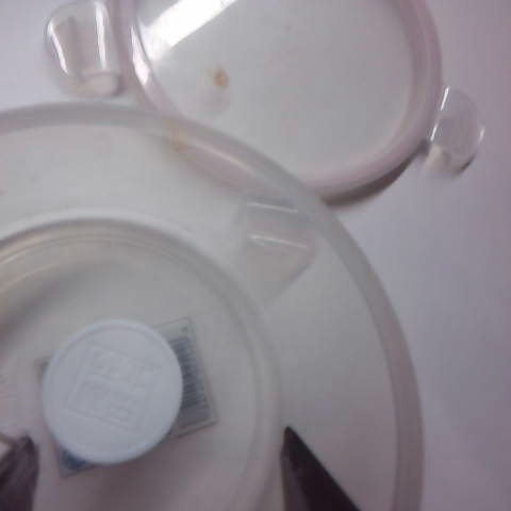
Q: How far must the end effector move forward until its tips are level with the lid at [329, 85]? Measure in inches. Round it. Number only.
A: 7
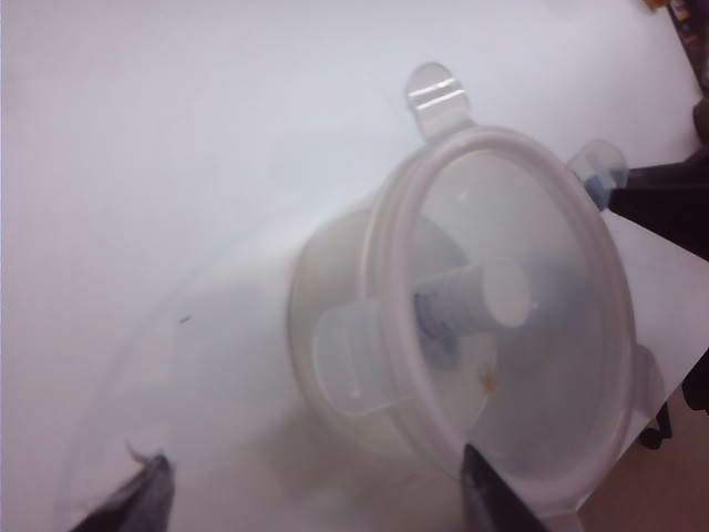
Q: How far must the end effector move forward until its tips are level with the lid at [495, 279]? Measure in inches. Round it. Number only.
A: 5
